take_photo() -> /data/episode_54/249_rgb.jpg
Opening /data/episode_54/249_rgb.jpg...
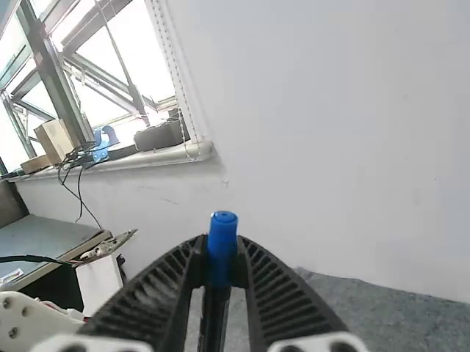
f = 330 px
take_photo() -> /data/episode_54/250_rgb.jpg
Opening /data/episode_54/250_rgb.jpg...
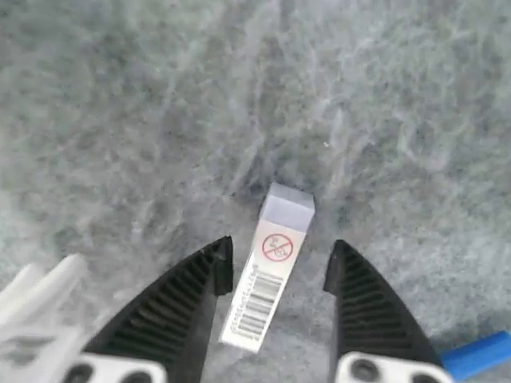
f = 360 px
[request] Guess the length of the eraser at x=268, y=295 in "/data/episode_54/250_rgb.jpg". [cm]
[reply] 6.2 cm, roughly.
